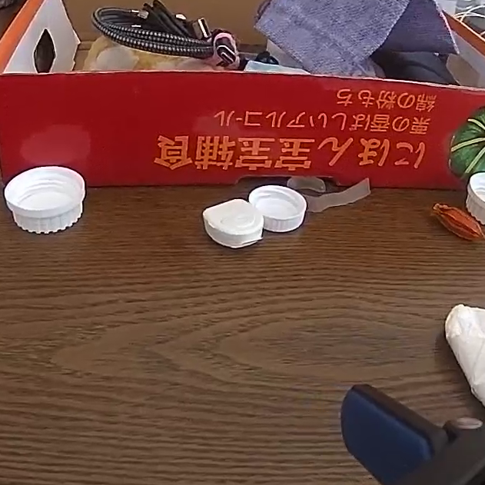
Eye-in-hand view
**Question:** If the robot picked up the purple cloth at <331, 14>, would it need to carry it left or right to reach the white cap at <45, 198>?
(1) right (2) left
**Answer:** (2)

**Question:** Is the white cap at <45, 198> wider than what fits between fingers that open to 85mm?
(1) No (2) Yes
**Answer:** (1)

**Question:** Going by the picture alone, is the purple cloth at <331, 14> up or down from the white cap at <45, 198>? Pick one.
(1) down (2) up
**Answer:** (2)

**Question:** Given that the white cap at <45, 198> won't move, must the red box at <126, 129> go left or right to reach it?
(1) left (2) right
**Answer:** (1)

